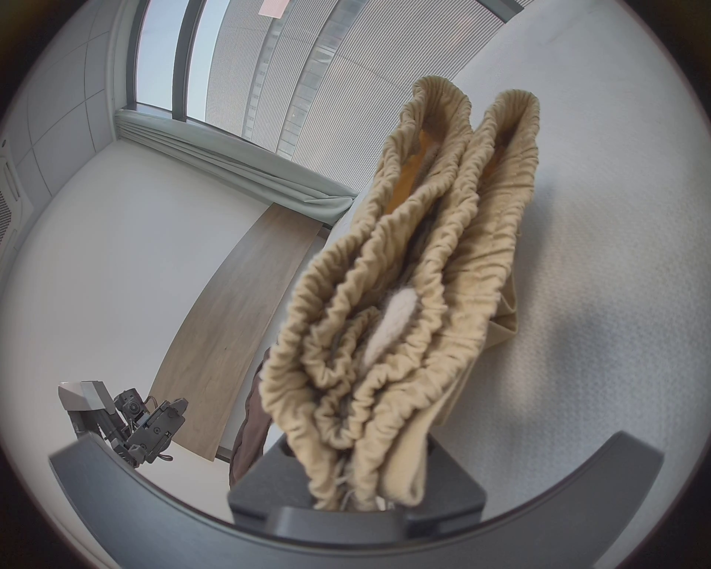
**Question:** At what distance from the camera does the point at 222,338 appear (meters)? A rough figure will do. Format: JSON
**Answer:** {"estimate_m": 0.78}

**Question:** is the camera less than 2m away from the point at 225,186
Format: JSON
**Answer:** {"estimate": true}

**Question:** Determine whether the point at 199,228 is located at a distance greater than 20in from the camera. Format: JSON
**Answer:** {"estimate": true}

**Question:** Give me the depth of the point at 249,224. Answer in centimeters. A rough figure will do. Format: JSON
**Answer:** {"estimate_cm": 113}

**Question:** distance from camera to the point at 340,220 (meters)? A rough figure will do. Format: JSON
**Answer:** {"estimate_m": 1.07}

